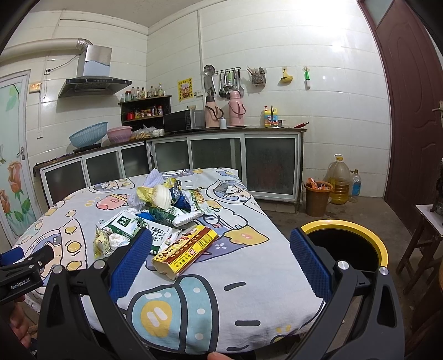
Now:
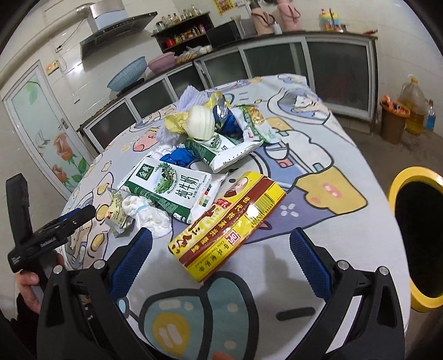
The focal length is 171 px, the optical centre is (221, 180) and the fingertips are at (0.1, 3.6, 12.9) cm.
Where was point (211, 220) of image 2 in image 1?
[178, 245]
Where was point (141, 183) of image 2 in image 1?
[121, 228]
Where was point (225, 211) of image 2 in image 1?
[186, 240]
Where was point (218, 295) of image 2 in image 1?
[186, 285]
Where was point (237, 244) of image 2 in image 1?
[195, 256]
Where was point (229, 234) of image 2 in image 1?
[190, 250]
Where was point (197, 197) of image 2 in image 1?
[163, 240]
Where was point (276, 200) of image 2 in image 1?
[213, 237]
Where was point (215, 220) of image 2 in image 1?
[181, 245]
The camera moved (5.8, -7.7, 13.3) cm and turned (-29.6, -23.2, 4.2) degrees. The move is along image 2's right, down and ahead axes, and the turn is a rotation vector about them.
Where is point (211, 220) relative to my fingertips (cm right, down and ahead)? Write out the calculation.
In image 1: (178, 245)
Lens distortion: too large to triangulate
Depth by eye ≈ 15.8 cm
Right of the camera = (x − centre x) × depth ÷ focal length = (211 − 221) × 15.8 ÷ 171 = -0.9 cm
Down from the camera = (y − centre y) × depth ÷ focal length = (220 − 180) × 15.8 ÷ 171 = 3.7 cm
Offset = (right, down, depth) − fingertips = (-0.9, 3.7, 15.8) − (0.1, 3.6, 12.9) = (-1.0, 0.1, 2.9) cm
Between the fingers? no
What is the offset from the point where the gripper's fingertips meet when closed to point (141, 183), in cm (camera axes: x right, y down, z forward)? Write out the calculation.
In image 1: (121, 228)
Lens distortion: too large to triangulate
Depth by eye ≈ 25.1 cm
Right of the camera ≈ -12.7 cm
Down from the camera ≈ 0.5 cm
Offset = (right, down, depth) − fingertips = (-12.7, 0.5, 25.1) − (0.1, 3.6, 12.9) = (-12.8, -3.1, 12.2) cm
Between the fingers? no
